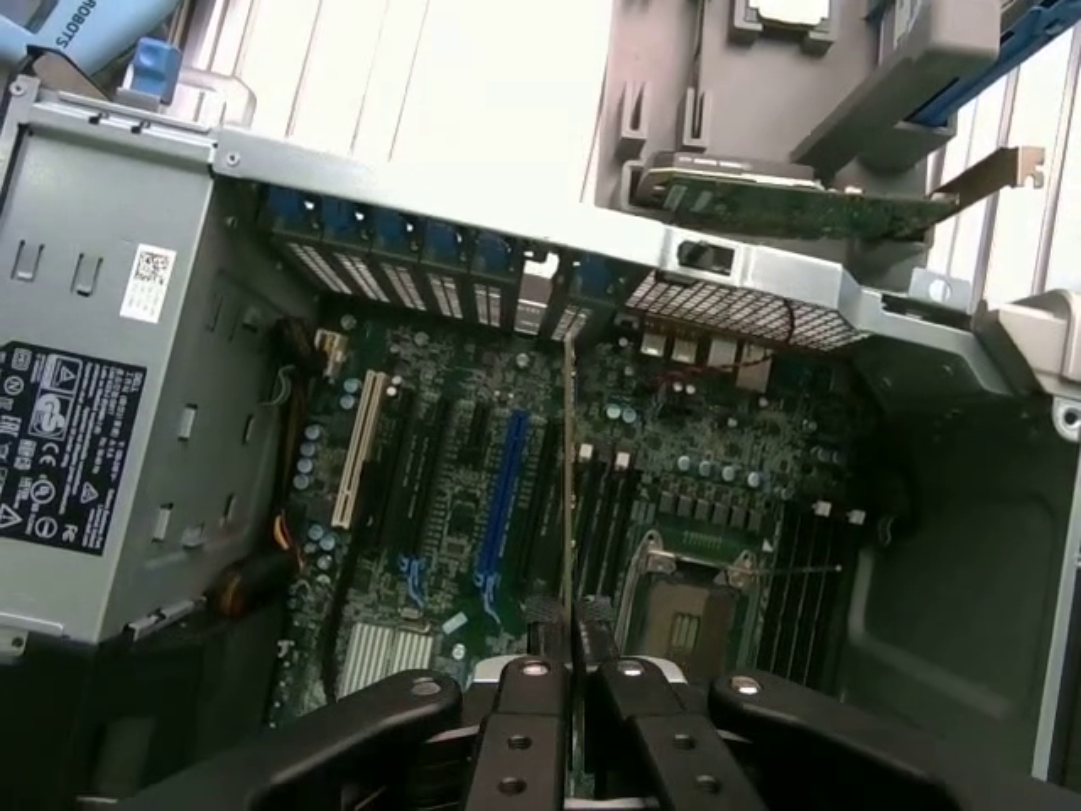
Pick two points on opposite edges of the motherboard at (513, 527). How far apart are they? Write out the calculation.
Actual size ~ 31.2 cm
Opposite edges: (287, 510), (845, 552)
Size in pixels = sqrt((845 - 287)**2 + (552 - 510)**2) = 560 px
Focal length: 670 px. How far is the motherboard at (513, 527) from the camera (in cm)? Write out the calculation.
Distance = focal length * actual size / size in pixels = 670 * 31.2 / 560 = 37.3 cm
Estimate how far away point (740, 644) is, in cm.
37.3
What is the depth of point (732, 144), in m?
0.404
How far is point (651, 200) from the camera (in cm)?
36.0
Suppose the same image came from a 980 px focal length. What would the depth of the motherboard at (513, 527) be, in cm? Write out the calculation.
Distance = focal length * actual size / size in pixels = 980 * 31.2 / 560 = 54.6 cm
